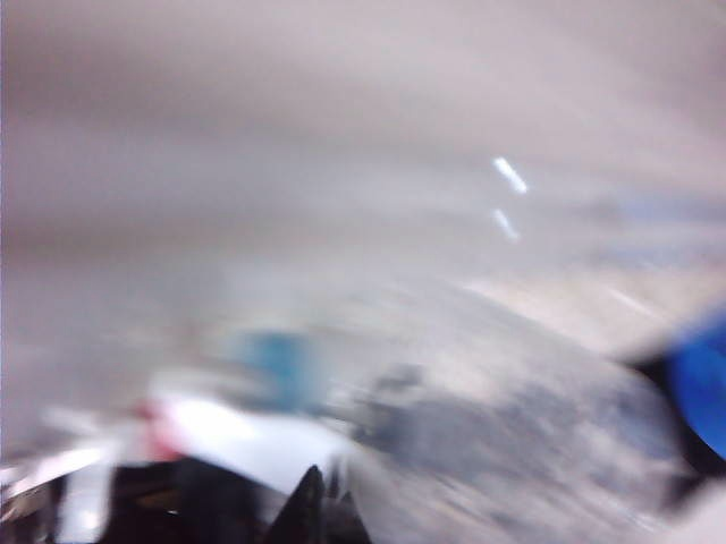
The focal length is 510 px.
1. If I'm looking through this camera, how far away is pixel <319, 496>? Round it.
I'd say 9 cm.
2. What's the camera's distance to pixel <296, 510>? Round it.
8 cm, roughly.
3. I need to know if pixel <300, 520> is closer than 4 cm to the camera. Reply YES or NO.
NO
